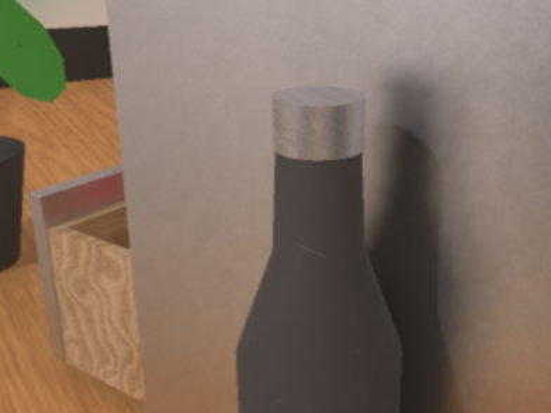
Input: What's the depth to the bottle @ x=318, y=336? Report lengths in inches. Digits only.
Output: 8.7
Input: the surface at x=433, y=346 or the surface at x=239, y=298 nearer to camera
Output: surface at x=433, y=346
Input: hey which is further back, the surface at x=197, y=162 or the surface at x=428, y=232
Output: surface at x=197, y=162
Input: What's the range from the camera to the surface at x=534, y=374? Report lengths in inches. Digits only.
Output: 9.3
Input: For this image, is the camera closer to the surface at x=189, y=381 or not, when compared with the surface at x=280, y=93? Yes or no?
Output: No
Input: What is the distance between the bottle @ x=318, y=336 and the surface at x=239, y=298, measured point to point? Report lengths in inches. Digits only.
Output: 4.1
